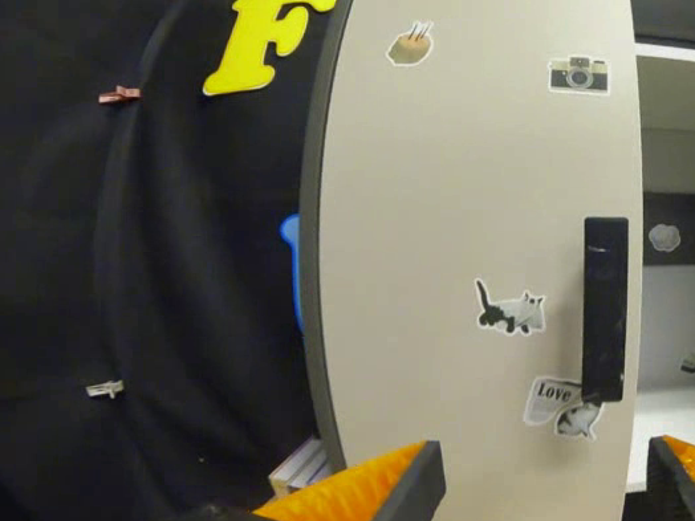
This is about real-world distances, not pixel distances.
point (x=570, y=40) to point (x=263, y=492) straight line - 117.0 centimetres
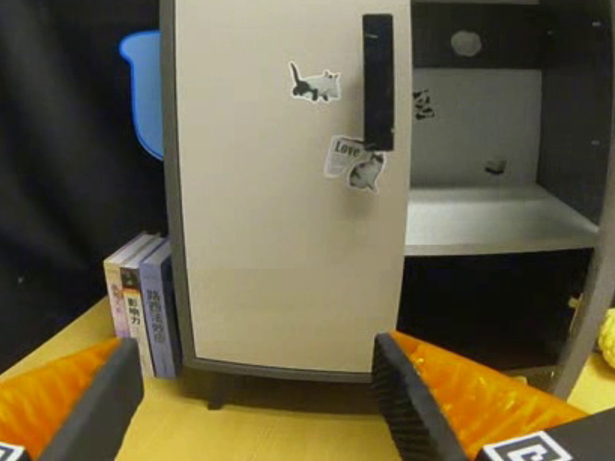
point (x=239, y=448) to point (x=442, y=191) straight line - 53.8 centimetres
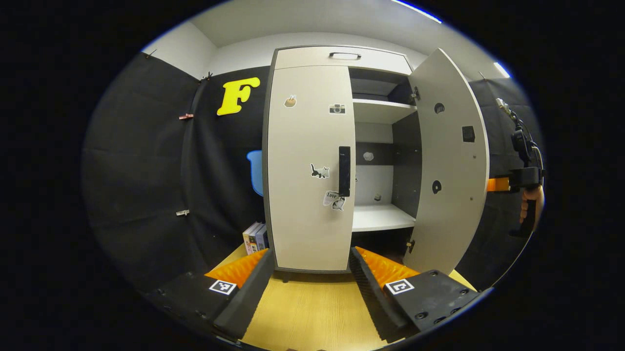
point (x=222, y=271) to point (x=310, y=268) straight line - 49.9 centimetres
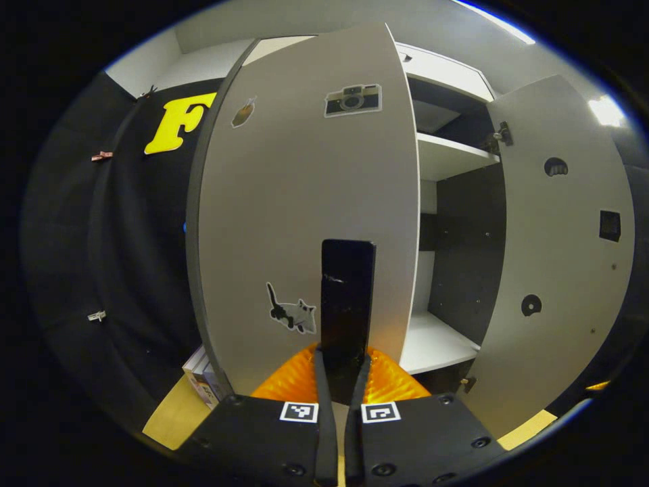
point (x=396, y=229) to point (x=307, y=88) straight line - 14.0 centimetres
